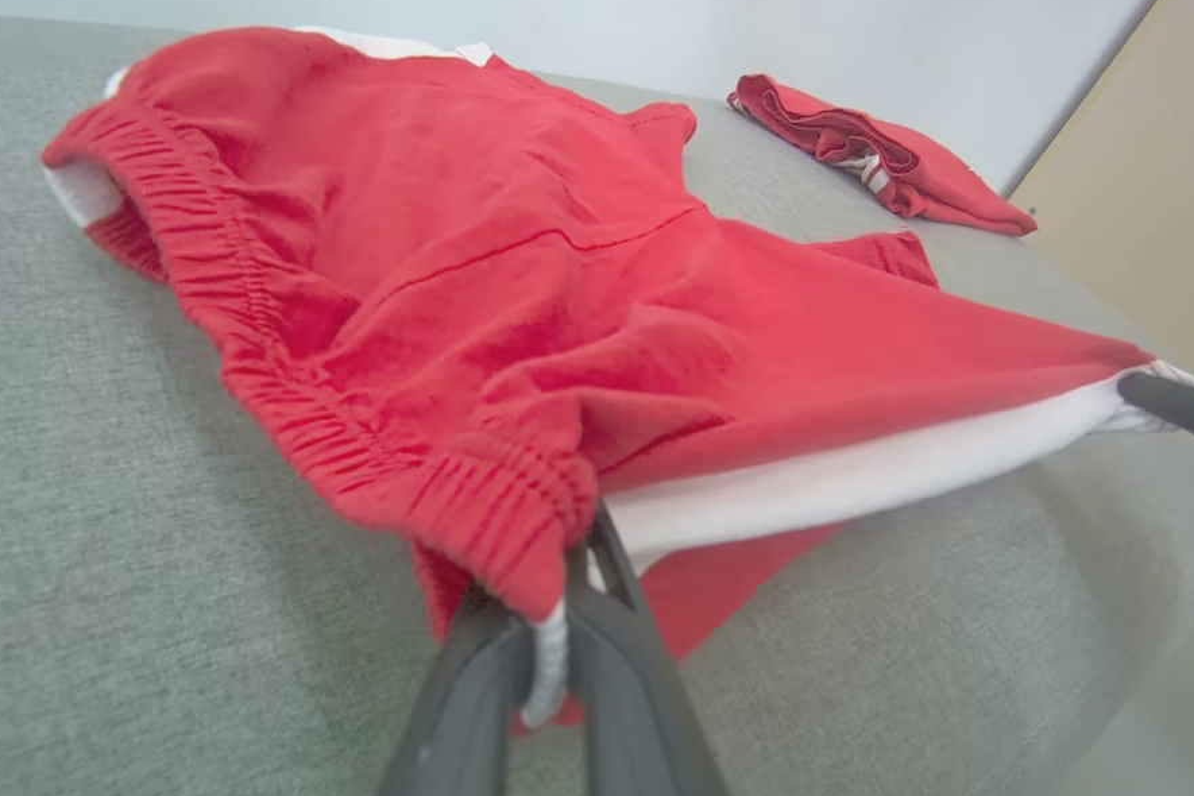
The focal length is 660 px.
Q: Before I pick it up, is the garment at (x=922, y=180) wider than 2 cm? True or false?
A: true
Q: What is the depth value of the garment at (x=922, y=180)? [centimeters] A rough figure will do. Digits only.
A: 41
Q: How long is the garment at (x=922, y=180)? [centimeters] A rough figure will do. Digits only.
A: 21
